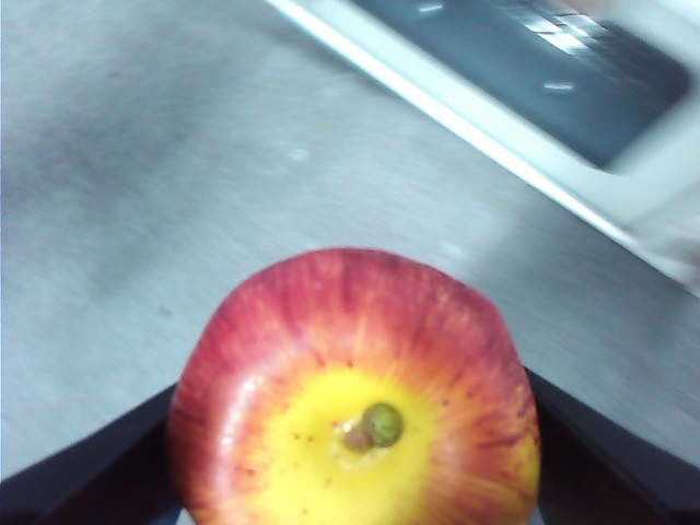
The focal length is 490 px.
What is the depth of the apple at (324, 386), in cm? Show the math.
Real size ≈ 6.1 cm
Edge pixels: (177, 386), (529, 386)
Size in pixels = 529 - 177 = 352 px
Depth = focal length · real size / size in pixels = 490 · 6.1 / 352 = 8.5 cm
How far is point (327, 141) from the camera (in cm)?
33.4
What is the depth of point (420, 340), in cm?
7.8
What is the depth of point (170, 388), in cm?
10.8
